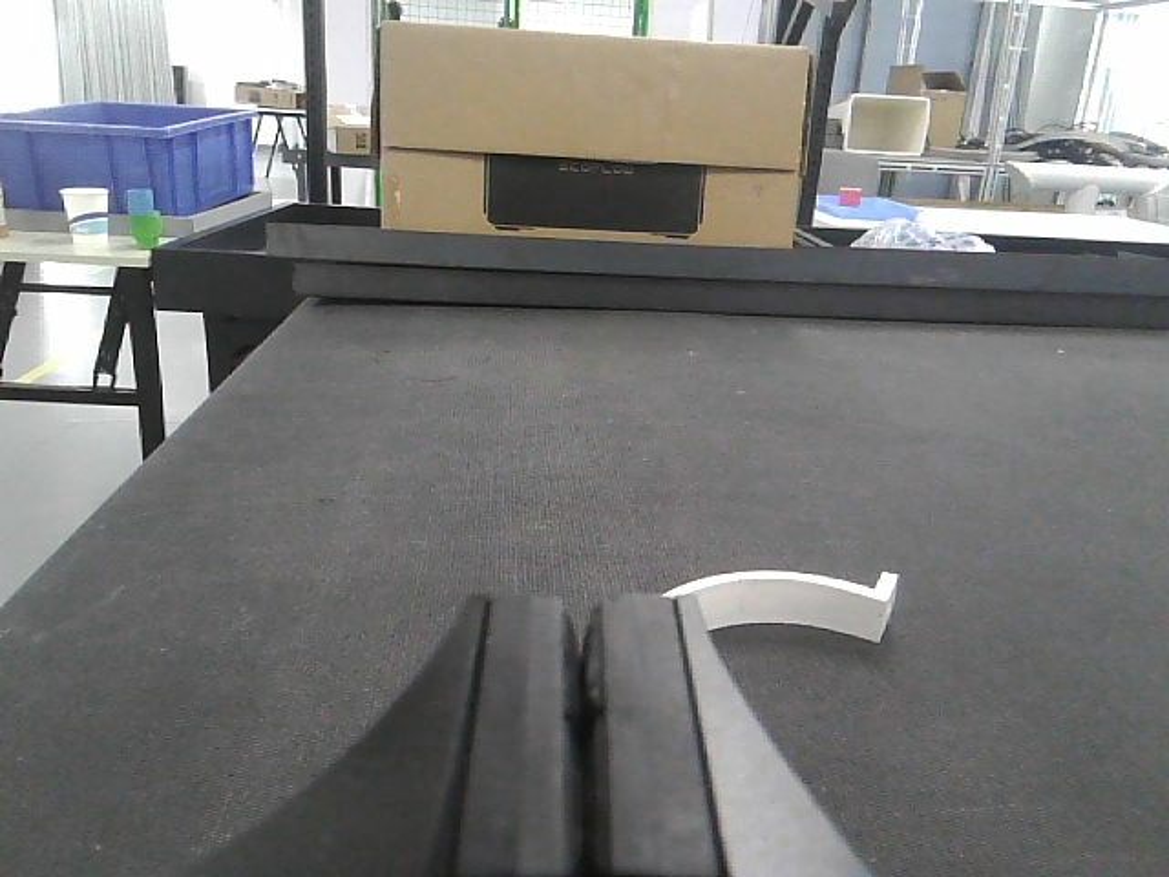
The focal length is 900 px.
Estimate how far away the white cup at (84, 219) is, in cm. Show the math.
Real span ≈ 9.1 cm
Edge pixels: (84, 187), (84, 247)
Span in pixels = 247 - 187 = 60 px
Depth = focal length · real span / span in pixels = 900 · 9.1 / 60 = 136.5 cm
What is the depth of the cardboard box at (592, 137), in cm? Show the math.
Real span ≈ 45.4 cm
Edge pixels: (382, 124), (803, 151)
Span in pixels = √((803 - 382)² + (151 - 124)²) = 422 px
Depth = focal length · real span / span in pixels = 900 · 45.4 / 422 = 96.8 cm
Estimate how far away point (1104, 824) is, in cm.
31.2
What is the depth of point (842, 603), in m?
0.412
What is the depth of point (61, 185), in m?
1.472
